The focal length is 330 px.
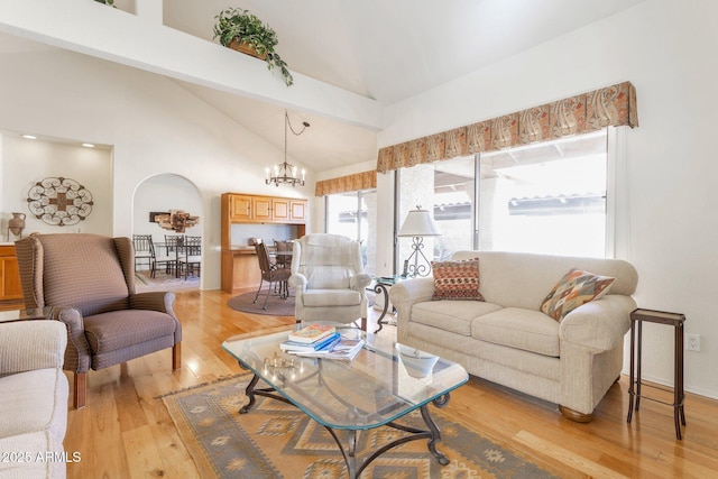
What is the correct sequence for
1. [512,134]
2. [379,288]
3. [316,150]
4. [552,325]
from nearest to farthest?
[552,325] < [512,134] < [379,288] < [316,150]

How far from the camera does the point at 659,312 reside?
2.02 m

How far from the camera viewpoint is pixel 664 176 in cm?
247

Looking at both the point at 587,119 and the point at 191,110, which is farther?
the point at 191,110

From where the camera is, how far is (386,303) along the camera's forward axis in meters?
3.91

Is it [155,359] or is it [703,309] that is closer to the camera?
[703,309]

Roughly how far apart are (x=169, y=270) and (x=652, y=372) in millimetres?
9417

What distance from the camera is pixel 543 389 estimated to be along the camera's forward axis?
6.67 ft

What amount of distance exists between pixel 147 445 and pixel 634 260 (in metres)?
3.47

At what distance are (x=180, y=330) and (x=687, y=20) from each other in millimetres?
4369

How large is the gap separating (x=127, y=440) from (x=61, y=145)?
263 inches

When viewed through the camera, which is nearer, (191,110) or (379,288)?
(379,288)

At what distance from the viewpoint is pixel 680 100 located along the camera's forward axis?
240cm

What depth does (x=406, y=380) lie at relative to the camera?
5.25 ft

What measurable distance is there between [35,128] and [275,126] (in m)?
3.49

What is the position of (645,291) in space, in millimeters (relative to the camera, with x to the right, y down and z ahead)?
(2195, 395, 2543)

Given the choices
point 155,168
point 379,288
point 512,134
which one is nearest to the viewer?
point 512,134

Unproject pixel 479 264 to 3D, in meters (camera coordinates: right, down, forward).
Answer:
(1.10, 0.23, 3.04)

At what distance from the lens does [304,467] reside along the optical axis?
5.02 ft

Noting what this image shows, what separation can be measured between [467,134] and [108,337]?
11.9 ft

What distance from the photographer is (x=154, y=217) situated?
8.80 m

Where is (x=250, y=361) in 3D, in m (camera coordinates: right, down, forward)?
(-0.58, 0.66, 1.79)

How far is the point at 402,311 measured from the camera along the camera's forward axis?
112 inches
